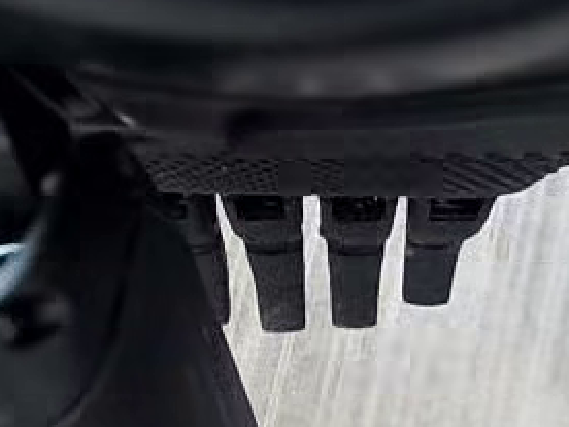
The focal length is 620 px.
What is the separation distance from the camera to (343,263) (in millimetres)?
152

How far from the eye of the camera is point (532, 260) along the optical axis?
57.1 cm

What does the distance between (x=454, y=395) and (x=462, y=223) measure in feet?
1.564

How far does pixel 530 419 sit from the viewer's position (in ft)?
1.770

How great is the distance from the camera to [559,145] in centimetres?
7.9

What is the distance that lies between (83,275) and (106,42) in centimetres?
2.3

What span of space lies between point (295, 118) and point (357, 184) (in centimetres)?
2.0

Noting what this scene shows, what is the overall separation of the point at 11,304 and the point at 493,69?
5.3 centimetres

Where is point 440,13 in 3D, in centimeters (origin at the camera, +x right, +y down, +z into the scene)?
(1.6, -2.0, 6.4)

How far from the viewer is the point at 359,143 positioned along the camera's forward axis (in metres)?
0.080

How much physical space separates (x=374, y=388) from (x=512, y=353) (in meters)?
0.139

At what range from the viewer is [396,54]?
0.066 m

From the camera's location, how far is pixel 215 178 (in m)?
0.084

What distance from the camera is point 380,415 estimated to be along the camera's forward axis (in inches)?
23.37

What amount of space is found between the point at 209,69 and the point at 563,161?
5.4 centimetres

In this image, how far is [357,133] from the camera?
77mm

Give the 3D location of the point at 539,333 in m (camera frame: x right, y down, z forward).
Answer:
(0.237, 0.111, 0.553)

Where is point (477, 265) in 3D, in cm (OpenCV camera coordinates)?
(18.9, 5.1, 59.1)
